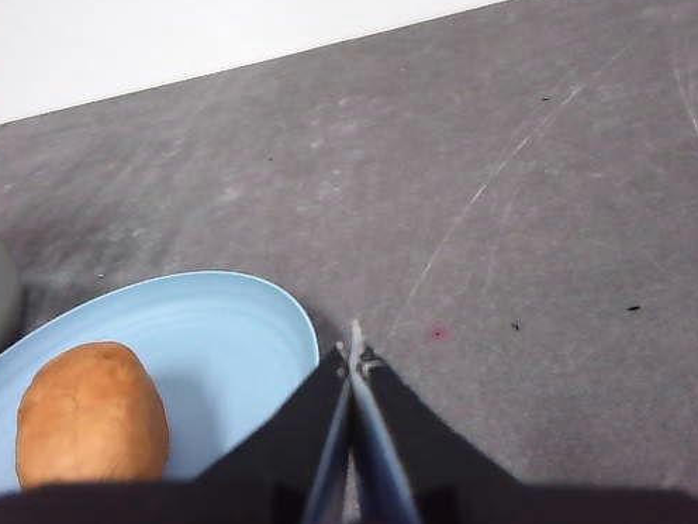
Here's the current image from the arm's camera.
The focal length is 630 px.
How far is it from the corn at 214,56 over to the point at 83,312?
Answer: I don't see any corn in this image.
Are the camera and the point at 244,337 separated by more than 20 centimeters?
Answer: yes
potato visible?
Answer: yes
